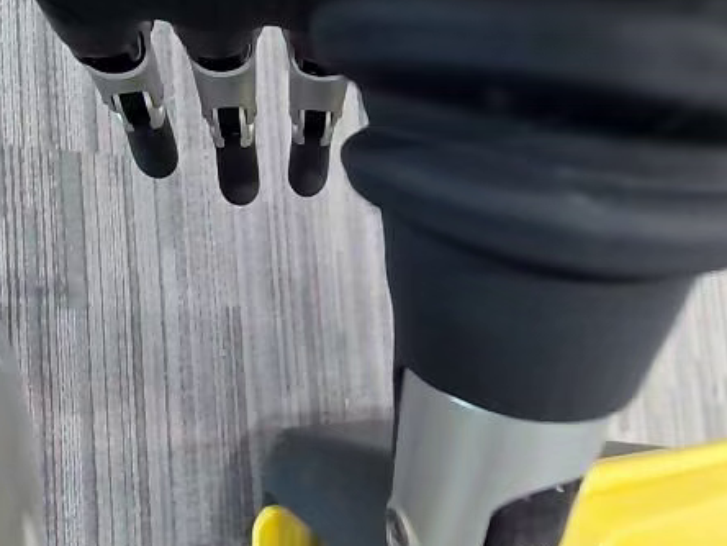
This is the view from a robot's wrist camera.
Query: The surface at [482, 269] vs the surface at [69, 381], which is nearer the lens?
[a] the surface at [482, 269]
[b] the surface at [69, 381]
Result: a
Query: Is it the surface at [722, 191] or the surface at [84, 181] that's farther from the camera?
[a] the surface at [722, 191]
[b] the surface at [84, 181]
Result: b
Query: What's the length of the vector from the surface at [84, 181] to the surface at [102, 264]?
[a] 16cm
[b] 9cm
Result: b
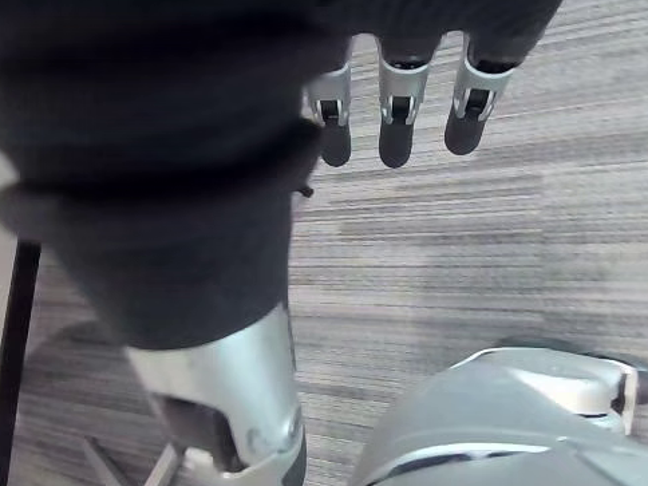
Query: The surface at [38, 307] vs the surface at [343, 301], which is nearer the lens?
[a] the surface at [38, 307]
[b] the surface at [343, 301]
Result: b
Query: Is it the surface at [639, 36] or the surface at [106, 85] that's farther from the camera?
[a] the surface at [106, 85]
[b] the surface at [639, 36]
Result: b
Query: What's the length of the vector from the surface at [115, 426] to the surface at [395, 289]?
[a] 64cm
[b] 113cm
[c] 199cm
Result: a
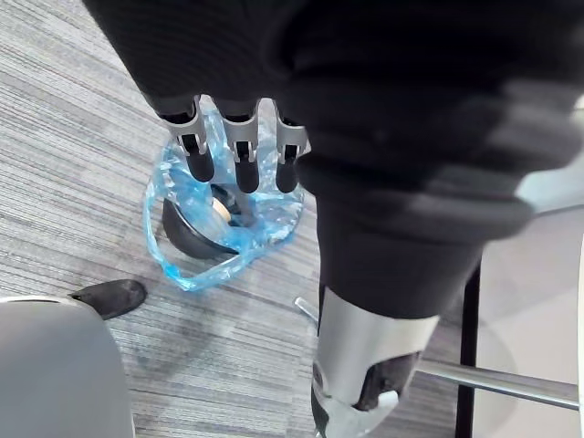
Query: The surface at [172, 118] vs the surface at [471, 290], which is nearer the lens?
[a] the surface at [172, 118]
[b] the surface at [471, 290]
Result: a
Query: Is it the surface at [39, 38] or the surface at [377, 422] that's farther from the camera?
[a] the surface at [377, 422]
[b] the surface at [39, 38]
Result: b
Query: What's the length of the vector from the surface at [471, 290] to the surface at [172, 118]?
[a] 65cm
[b] 116cm
Result: b
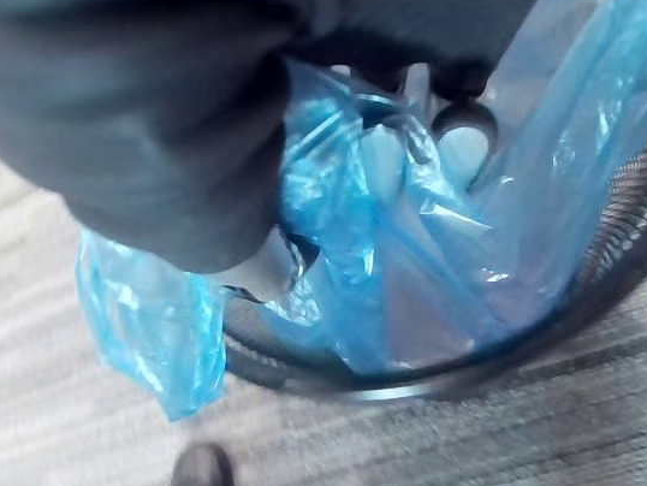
Query: The surface at [75, 478] vs the surface at [135, 25], which is nearer the lens?
[a] the surface at [75, 478]
[b] the surface at [135, 25]
Result: b
Query: Is it the surface at [187, 455] or the surface at [296, 100] that's farther from the camera?
[a] the surface at [187, 455]
[b] the surface at [296, 100]
Result: a
Query: What's the length of the vector from the surface at [273, 431] to the surface at [366, 442]?
[a] 12cm
[b] 19cm
Result: a
